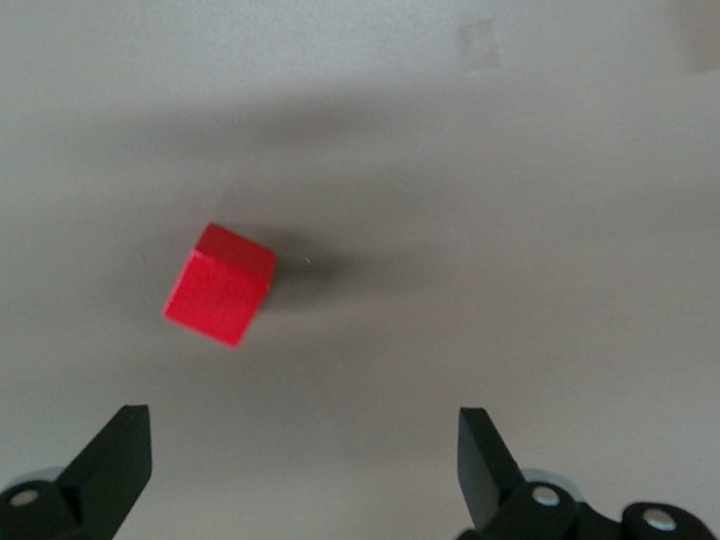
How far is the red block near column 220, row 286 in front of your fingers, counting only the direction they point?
0.143 m
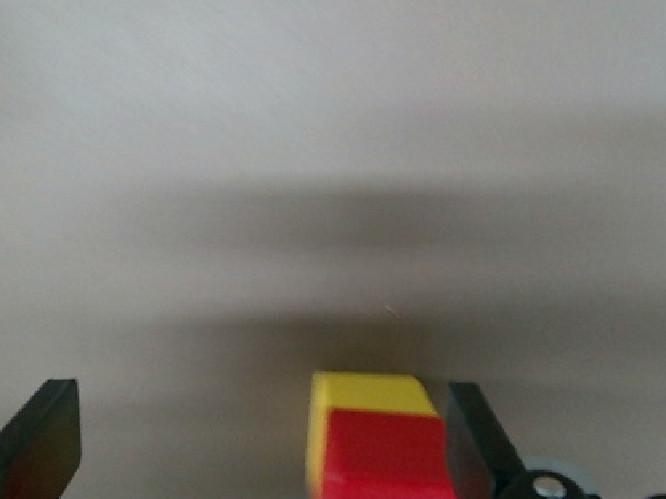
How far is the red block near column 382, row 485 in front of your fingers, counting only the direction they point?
0.040 m
